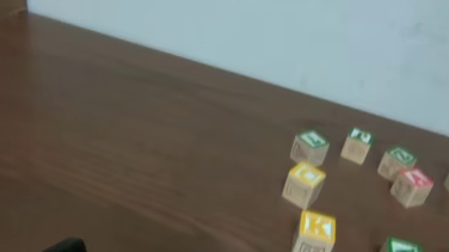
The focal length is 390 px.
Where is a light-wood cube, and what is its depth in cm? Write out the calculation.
Location: (314, 235)
Opposite edges: (297, 234), (334, 244)
Apparent size = sqrt((334 - 297)^2 + (244 - 234)^2) = 38 px
True size ≈ 3.1 cm
Depth = focal length * true size / apparent size = 390 * 3.1 / 38 = 31.8 cm
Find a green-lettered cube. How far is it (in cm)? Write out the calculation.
Location: (399, 159)
Opposite edges: (378, 173), (409, 152)
Apparent size = sqrt((409 - 378)^2 + (173 - 152)^2) = 37 px
True size ≈ 4.4 cm
Depth = focal length * true size / apparent size = 390 * 4.4 / 37 = 46.4 cm
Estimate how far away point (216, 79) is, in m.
0.599
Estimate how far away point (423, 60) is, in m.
0.576
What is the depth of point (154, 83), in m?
0.545
